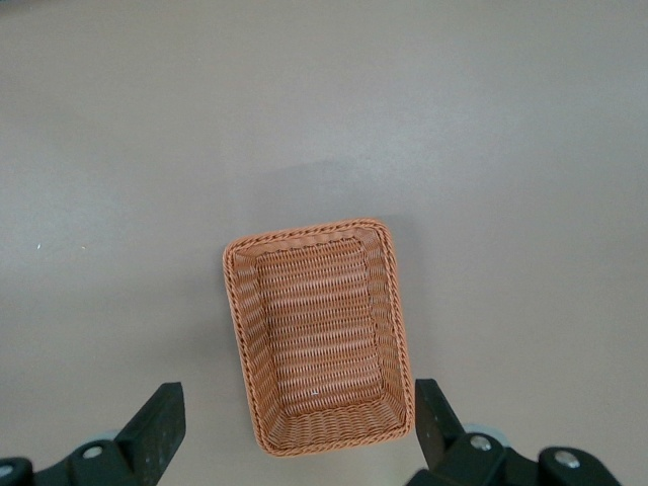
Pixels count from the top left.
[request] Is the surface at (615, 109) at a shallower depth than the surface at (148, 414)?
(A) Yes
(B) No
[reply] B
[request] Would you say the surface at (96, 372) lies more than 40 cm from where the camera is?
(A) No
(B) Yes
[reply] B
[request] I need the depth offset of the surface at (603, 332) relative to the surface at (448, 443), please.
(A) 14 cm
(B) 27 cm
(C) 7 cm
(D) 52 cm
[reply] D
